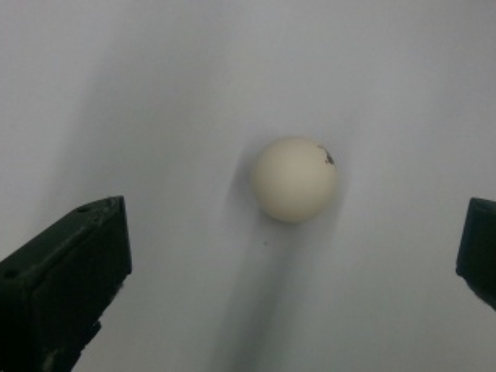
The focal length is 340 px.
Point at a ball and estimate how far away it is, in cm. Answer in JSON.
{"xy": [293, 180], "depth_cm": 14.7}
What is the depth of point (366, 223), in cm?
18.2
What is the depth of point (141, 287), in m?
0.183
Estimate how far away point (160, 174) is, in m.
0.191
